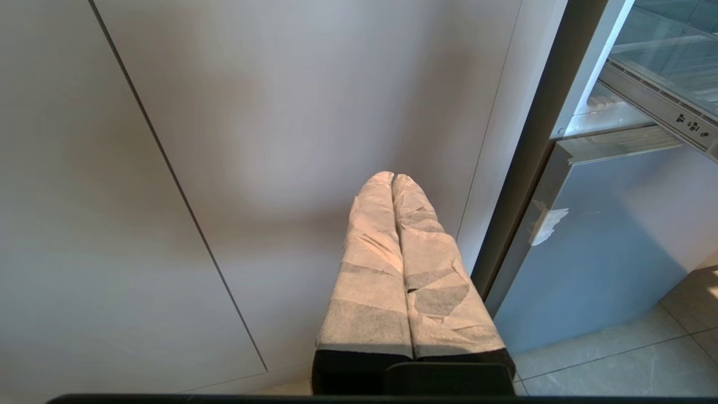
In camera coordinates, the spot at pixel x=461, y=170 has a depth of 62 centimetres.
The image puts the spot at pixel x=56, y=214 at a depth of 50 centimetres.
Of the spot at pixel x=631, y=205 and the spot at pixel x=629, y=350, the more distant from the viewpoint is the spot at pixel x=629, y=350.
The camera sees the spot at pixel x=521, y=329 at a depth of 98 centimetres.
Measured in 3D, the distance from the spot at pixel x=630, y=73 to the spot at pixel x=56, y=214 is 83 centimetres.
